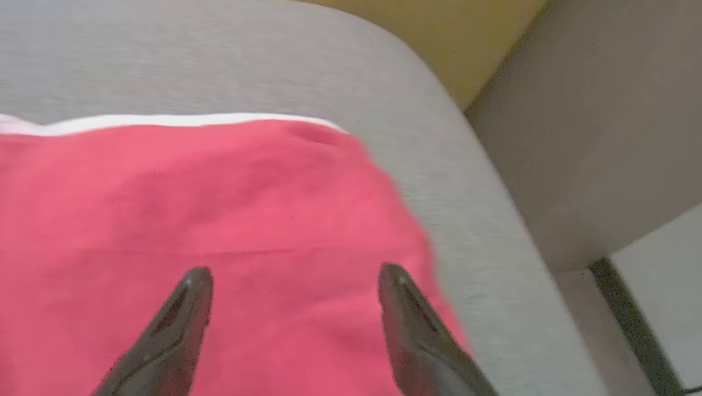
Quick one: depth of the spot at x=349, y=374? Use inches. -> ~5.7 inches
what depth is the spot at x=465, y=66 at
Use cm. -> ~51.9 centimetres
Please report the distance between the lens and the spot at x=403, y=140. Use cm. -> ~26.6 centimetres
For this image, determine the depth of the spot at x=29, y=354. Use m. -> ~0.112 metres
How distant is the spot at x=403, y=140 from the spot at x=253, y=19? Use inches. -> ~5.3 inches
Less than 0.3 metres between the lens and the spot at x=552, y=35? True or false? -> False
